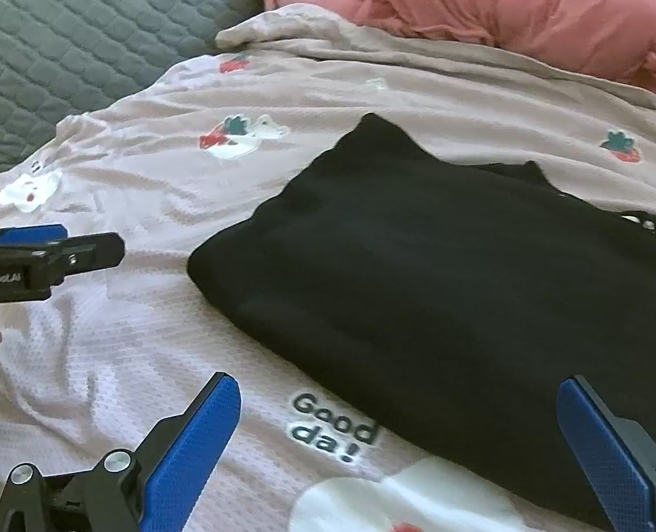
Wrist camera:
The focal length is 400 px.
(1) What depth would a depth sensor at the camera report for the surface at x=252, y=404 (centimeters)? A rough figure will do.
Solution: 18 centimetres
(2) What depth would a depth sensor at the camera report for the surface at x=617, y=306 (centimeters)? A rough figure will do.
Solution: 19 centimetres
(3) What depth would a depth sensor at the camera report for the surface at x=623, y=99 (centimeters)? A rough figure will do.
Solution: 36 centimetres
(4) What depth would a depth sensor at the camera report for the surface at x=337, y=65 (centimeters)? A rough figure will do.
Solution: 53 centimetres
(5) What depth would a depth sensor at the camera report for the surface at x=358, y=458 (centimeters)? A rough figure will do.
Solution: 16 centimetres
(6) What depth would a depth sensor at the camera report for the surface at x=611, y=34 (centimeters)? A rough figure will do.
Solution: 33 centimetres
